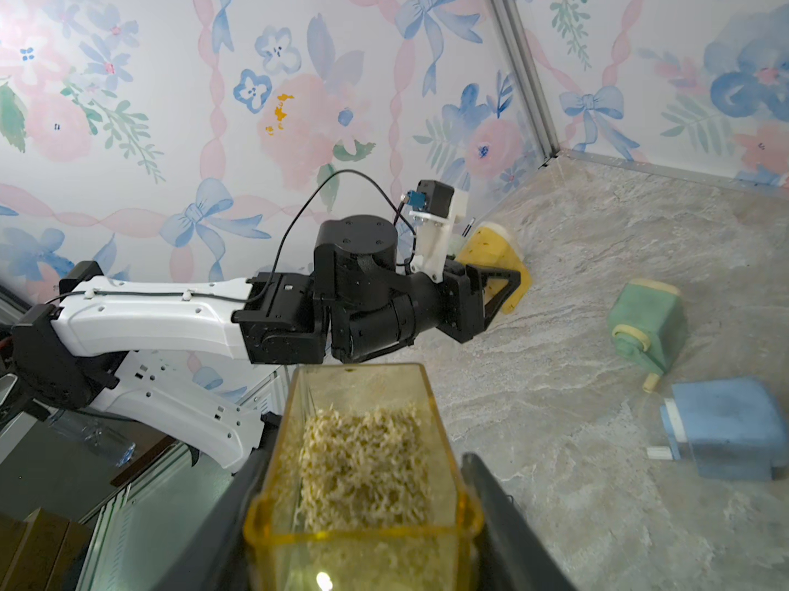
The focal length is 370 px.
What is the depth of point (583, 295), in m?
0.548
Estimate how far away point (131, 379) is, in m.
0.445
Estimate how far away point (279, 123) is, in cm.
66.1
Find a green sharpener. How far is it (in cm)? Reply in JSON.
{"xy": [646, 315], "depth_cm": 39.8}
